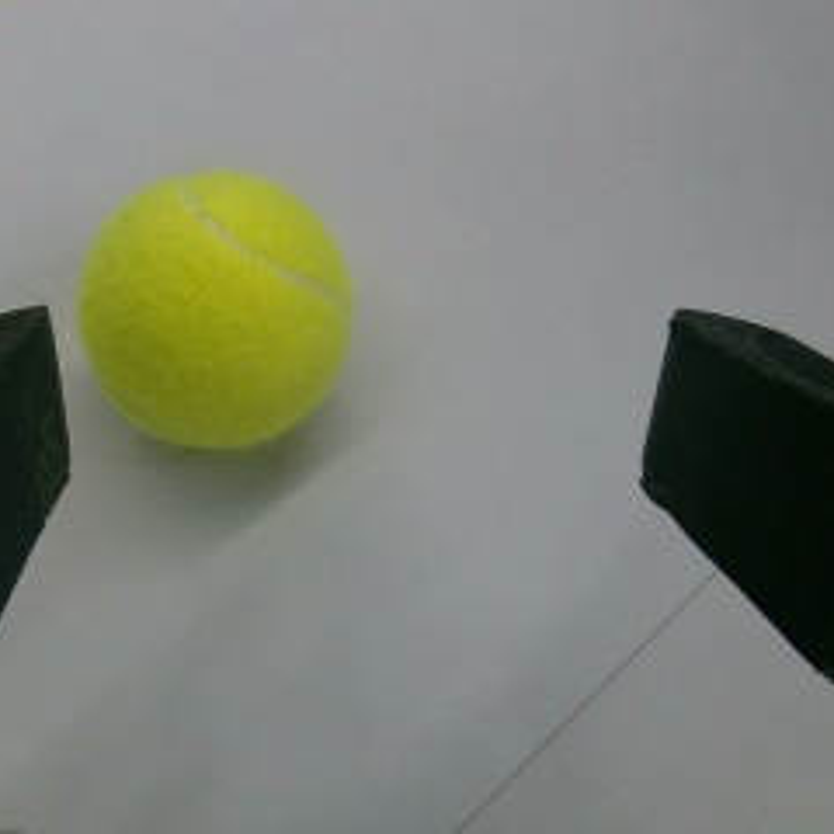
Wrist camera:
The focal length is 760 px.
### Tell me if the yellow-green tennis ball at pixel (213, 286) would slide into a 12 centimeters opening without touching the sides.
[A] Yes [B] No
A

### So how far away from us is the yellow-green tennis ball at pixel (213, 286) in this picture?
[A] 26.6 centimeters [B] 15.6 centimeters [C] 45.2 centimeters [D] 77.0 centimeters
B

